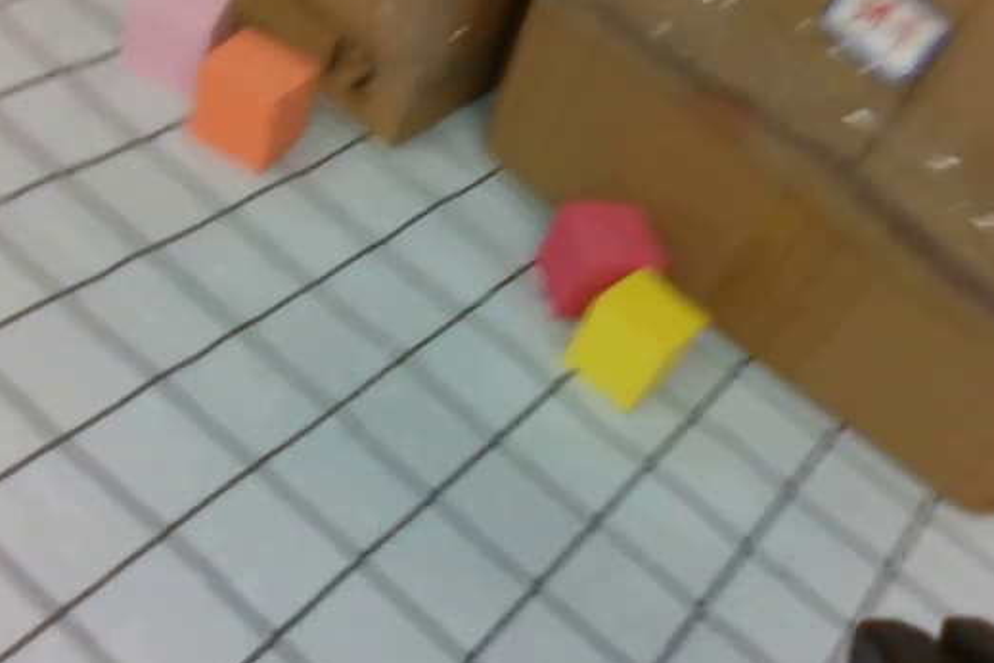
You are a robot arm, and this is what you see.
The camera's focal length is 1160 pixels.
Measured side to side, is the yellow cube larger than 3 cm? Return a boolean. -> True
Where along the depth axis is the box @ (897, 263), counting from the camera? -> About 43.0 cm
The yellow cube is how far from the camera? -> About 43.5 cm
